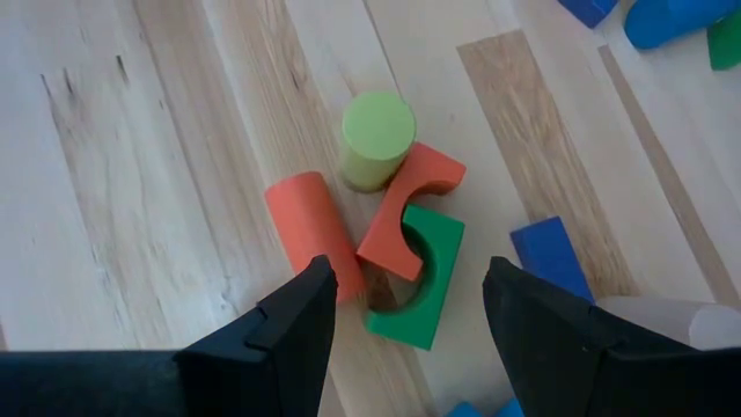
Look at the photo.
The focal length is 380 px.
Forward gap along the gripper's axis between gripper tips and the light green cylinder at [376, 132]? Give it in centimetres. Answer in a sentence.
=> The fingertips would come level with the light green cylinder at [376, 132] after a forward move of 5.2 centimetres.
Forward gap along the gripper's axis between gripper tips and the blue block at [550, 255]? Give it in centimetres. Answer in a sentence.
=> The fingertips would come level with the blue block at [550, 255] after a forward move of 7.9 centimetres.
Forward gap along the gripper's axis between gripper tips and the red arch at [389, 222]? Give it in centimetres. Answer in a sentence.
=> The fingertips would come level with the red arch at [389, 222] after a forward move of 6.2 centimetres.
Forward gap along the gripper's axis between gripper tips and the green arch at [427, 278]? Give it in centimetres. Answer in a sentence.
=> The fingertips would come level with the green arch at [427, 278] after a forward move of 6.0 centimetres.
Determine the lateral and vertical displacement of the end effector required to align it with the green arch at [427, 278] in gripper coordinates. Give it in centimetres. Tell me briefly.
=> Go 1.5 centimetres right and 3.5 centimetres down.
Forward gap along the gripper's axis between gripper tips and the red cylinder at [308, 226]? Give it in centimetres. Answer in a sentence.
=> The fingertips would come level with the red cylinder at [308, 226] after a forward move of 5.9 centimetres.
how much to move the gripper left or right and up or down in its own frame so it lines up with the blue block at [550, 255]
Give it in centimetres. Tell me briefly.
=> It's 8.1 centimetres right and 3.2 centimetres down.
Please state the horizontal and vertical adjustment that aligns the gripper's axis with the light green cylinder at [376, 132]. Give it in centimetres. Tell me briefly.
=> You'd move 0.9 centimetres left and 3.4 centimetres up.
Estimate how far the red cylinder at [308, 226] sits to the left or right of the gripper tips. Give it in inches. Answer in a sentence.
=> The off-center distance of the red cylinder at [308, 226] from the gripper centerline is 1.6 inches left.
